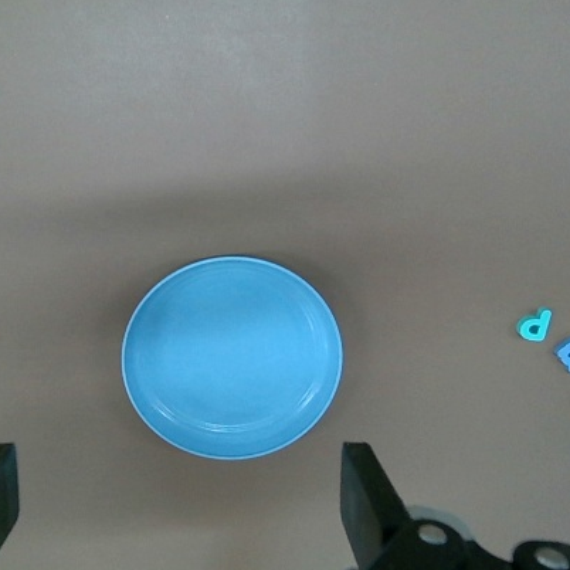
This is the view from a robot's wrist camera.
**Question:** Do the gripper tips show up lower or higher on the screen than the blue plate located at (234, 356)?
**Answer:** lower

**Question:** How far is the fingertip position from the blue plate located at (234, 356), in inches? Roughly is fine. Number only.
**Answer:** 14

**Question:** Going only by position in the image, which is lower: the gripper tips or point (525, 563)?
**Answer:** point (525, 563)

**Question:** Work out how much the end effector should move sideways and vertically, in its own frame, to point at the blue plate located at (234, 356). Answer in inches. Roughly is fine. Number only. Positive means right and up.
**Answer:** 1, -3

